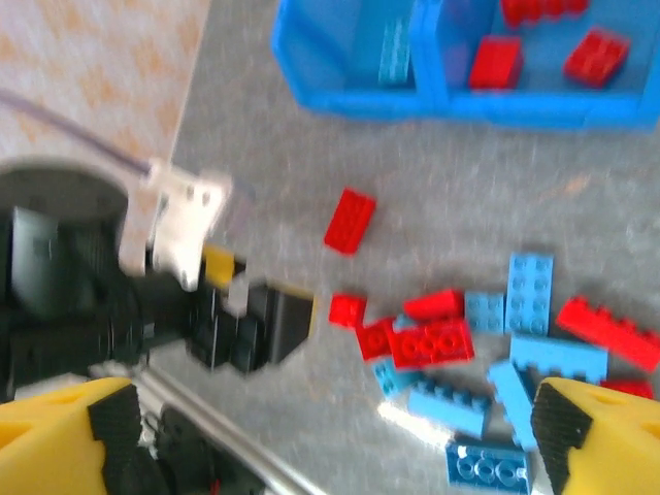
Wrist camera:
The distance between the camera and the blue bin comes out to 44.8cm.
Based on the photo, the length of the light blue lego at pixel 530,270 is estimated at 6.2cm.
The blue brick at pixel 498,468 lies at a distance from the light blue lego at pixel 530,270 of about 16.0cm.
